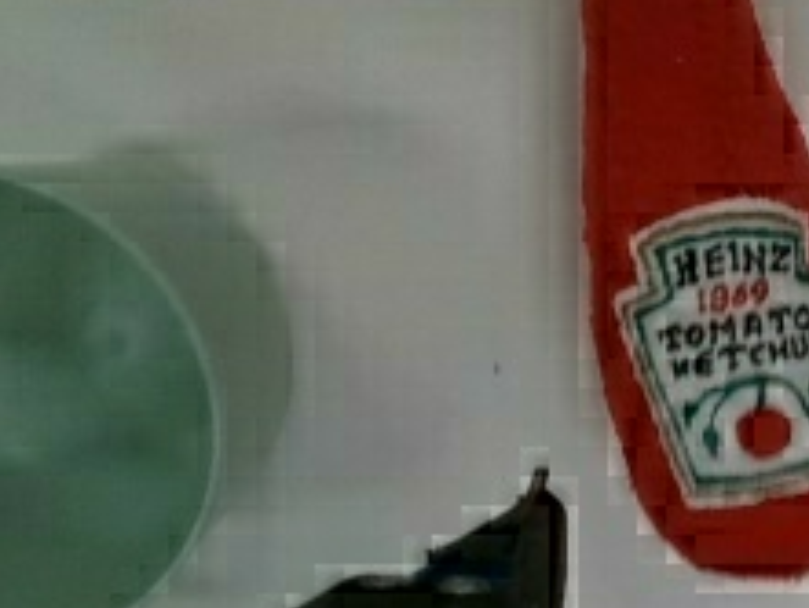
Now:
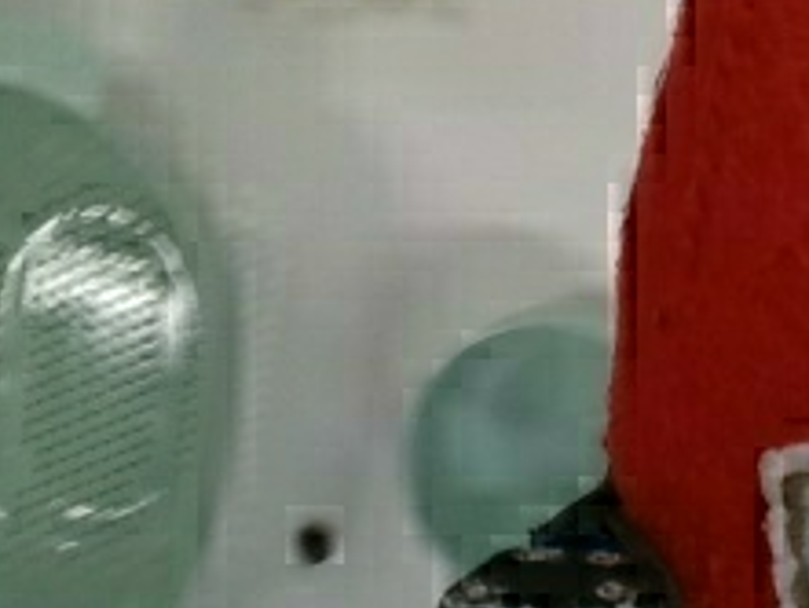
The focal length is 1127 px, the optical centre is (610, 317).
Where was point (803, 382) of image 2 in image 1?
moved
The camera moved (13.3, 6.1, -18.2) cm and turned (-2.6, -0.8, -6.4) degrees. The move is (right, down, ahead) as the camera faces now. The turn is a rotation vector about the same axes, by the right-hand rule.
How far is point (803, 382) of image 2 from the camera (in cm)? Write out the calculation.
Same point in image 1: it moved, so can't triangulate
Depth by eye: about 14.3 cm
